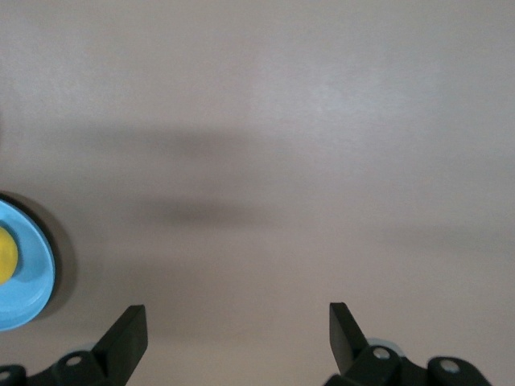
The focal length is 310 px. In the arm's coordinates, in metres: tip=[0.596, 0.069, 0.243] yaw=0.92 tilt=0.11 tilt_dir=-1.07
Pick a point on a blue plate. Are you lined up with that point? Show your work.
Blue plate: at (32, 274)
Where the gripper would land: (257, 199)
Gap right in the picture ~ -0.310 m
Gap up in the picture ~ -0.103 m
Picture right, in the arm's axes = (cos(yaw), sin(yaw)) = (cos(0.92), sin(0.92)) = (0.606, 0.796)
Picture up, in the arm's axes = (-sin(yaw), cos(yaw)) = (-0.796, 0.606)
Move = gap right * picture right + gap up * picture up = -0.310 * (0.606, 0.796) + (-0.103) * (-0.796, 0.606) = (-0.106, -0.309) m
New position = tip + move = (0.596, 0.069) + (-0.106, -0.309) = (0.490, -0.240) m
Length of the move = sqrt((-0.106)**2 + (-0.309)**2) = 0.327 m
Lined up (within 0.02 m)? 0.327 >= 0.02, so no
